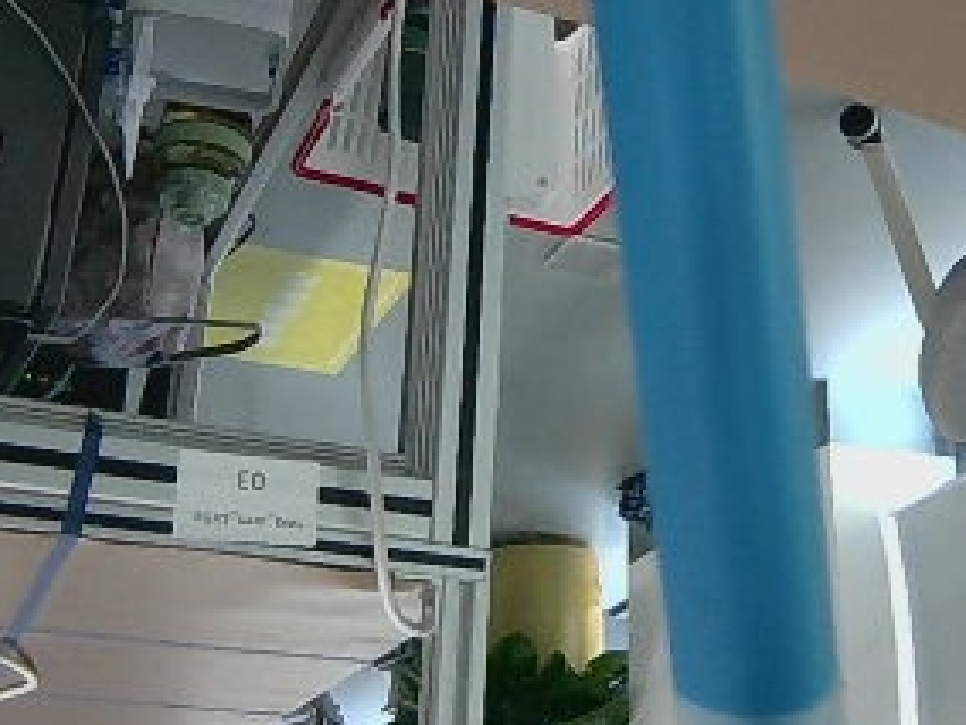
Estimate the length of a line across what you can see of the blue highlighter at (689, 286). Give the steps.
Real size ≈ 1.2 cm
Endpoints: (627, 292), (797, 276)
Size in the image = √((797 − 627)² + (292 − 276)²) = 171 px
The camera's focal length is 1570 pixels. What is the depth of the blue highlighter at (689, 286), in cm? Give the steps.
Depth = focal length × real size ÷ size in the image = 1570 × 1.2 ÷ 171 = 11.0 cm
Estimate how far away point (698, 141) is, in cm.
10.8
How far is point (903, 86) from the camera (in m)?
0.401
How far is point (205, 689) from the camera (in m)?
1.240
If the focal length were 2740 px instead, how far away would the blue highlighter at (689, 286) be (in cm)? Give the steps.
Depth = focal length × real size ÷ size in the image = 2740 × 1.2 ÷ 171 = 19.2 cm
